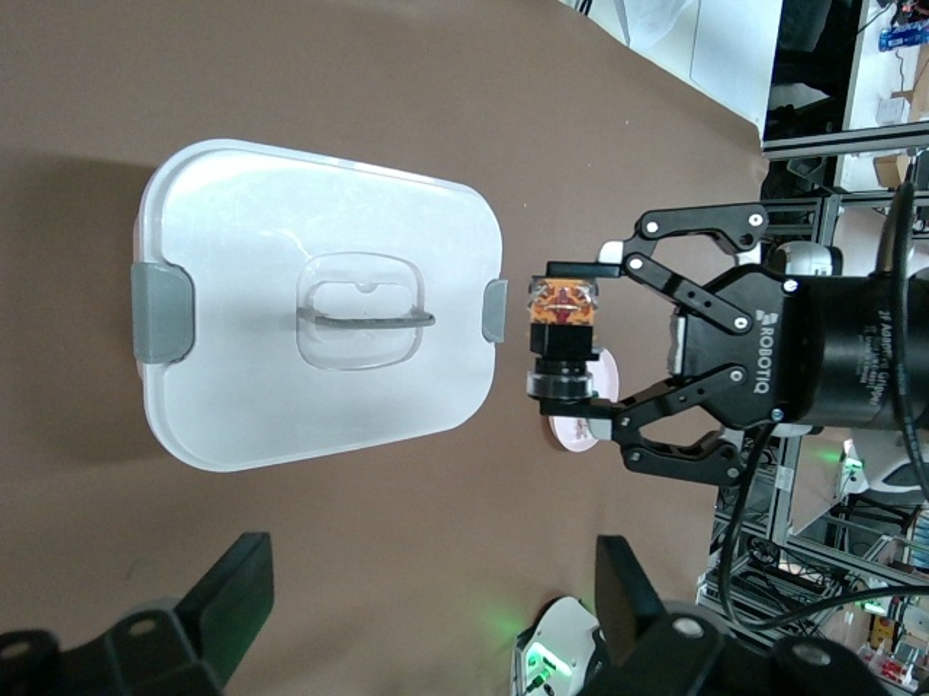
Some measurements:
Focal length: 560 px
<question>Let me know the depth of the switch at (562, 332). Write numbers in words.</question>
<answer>Twenty-seven centimetres.</answer>
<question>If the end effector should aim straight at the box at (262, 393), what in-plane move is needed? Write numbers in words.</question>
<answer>Left: fifteen centimetres and up: one centimetre.</answer>
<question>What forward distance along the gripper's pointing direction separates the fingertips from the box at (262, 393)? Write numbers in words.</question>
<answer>Twenty-six centimetres.</answer>
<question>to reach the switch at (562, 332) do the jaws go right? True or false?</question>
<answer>True.</answer>
